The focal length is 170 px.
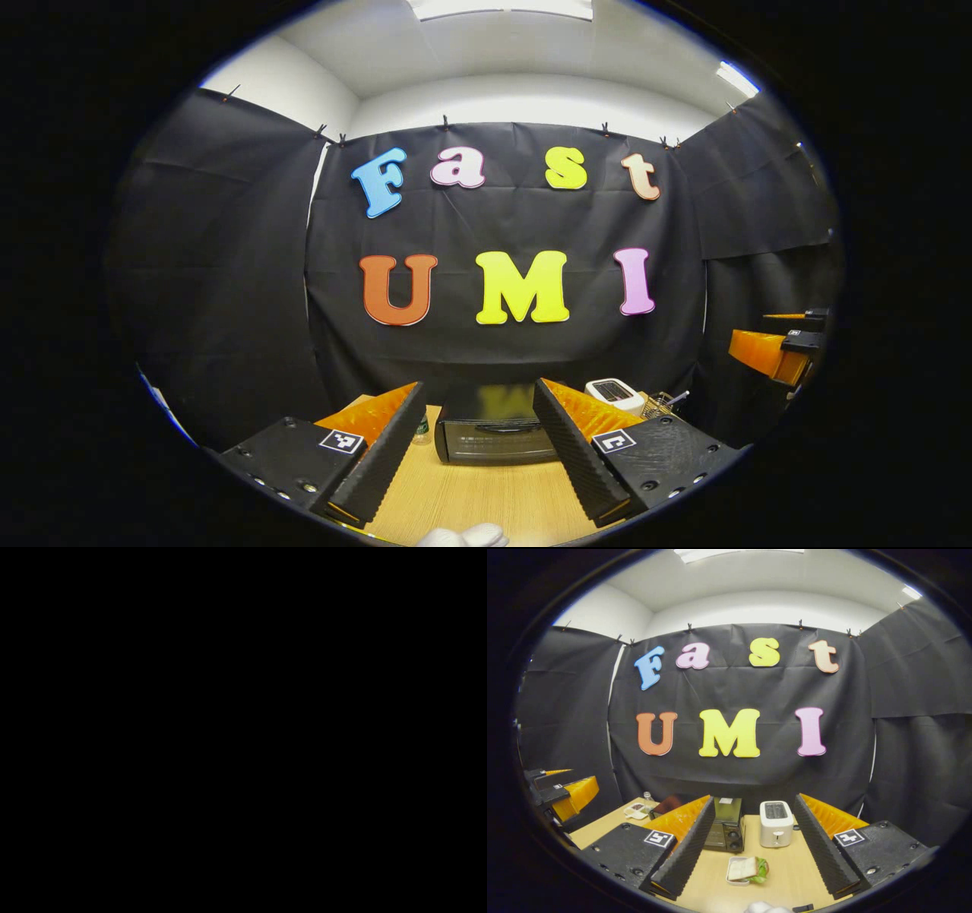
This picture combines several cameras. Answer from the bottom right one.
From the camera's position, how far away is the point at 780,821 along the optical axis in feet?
1.536

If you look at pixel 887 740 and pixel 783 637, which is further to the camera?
pixel 783 637

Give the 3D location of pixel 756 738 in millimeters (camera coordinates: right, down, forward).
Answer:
(144, 49, 876)

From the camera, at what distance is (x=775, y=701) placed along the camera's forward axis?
87.6cm

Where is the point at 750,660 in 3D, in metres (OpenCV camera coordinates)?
(0.122, -0.494, 0.917)

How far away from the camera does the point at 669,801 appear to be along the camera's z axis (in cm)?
61.6

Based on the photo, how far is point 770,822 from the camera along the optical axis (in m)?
0.469

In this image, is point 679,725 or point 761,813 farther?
point 679,725

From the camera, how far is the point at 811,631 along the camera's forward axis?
0.883 meters

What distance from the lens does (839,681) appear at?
2.582 ft

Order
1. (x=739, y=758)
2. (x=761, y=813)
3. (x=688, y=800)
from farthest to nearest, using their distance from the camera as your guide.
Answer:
(x=739, y=758) > (x=688, y=800) > (x=761, y=813)

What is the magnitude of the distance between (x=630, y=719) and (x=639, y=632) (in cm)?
98.0

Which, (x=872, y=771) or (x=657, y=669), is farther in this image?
(x=657, y=669)

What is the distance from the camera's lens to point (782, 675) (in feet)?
2.889

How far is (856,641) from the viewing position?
78.8 cm

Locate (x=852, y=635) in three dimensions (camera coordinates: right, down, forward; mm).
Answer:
(970, -922, 804)

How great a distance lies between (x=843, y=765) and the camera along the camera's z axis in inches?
29.83

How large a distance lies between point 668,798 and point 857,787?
1.090 metres

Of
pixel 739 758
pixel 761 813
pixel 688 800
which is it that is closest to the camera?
pixel 761 813

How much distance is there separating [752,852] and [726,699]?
87.4cm

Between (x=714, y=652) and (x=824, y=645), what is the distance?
2.509 ft

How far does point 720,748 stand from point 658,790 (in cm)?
52.9

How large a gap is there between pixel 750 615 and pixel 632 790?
70.81 inches
